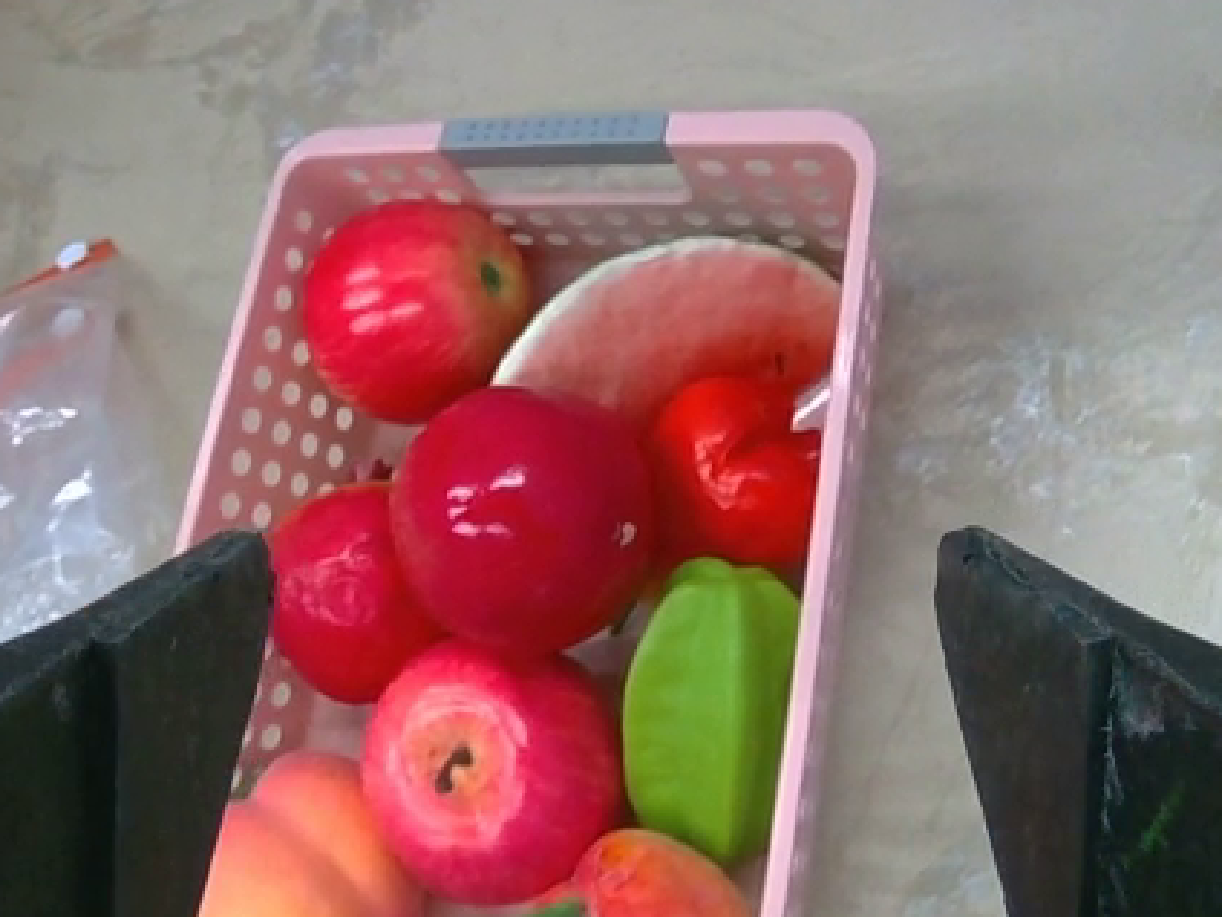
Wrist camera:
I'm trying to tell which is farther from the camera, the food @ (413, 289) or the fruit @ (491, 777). The food.
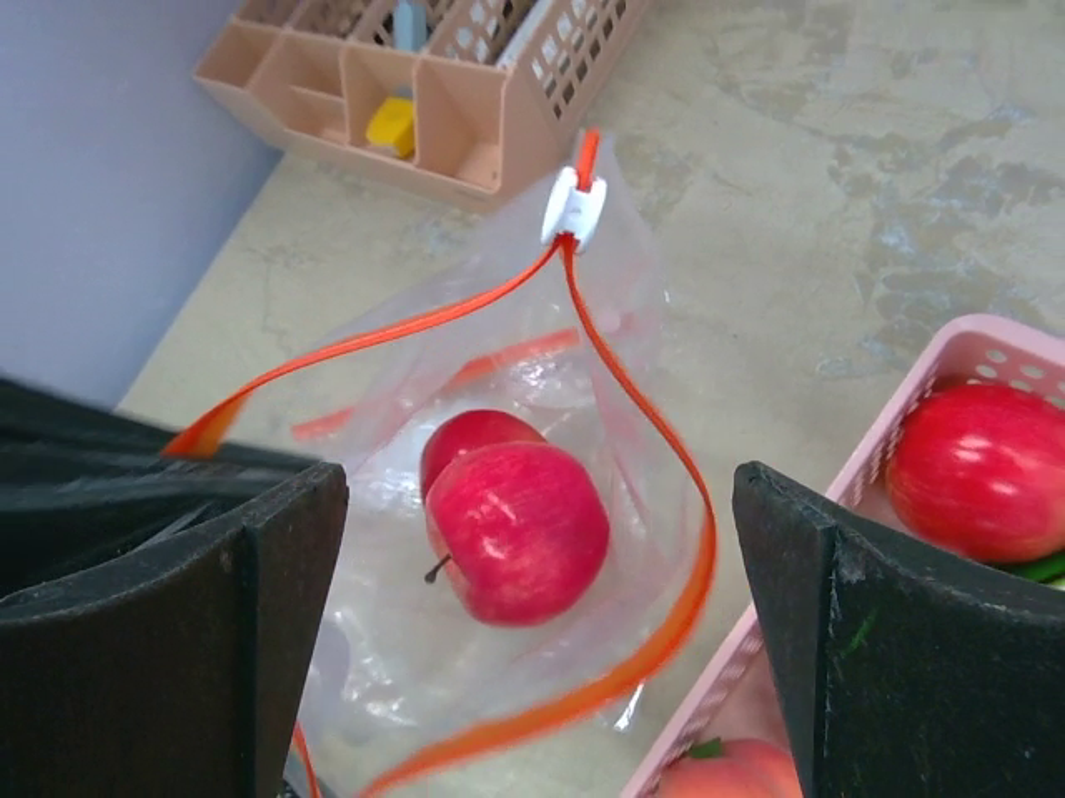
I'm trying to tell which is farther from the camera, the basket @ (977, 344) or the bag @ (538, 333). The bag.
